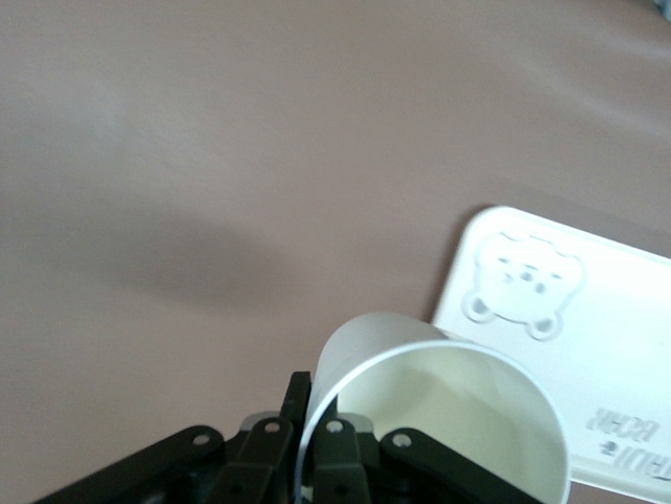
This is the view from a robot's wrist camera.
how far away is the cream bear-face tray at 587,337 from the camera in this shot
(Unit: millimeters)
363 millimeters.

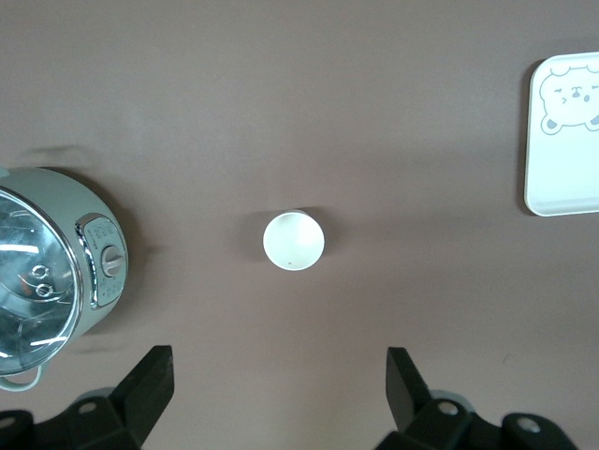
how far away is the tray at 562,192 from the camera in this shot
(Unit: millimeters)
531 millimeters.

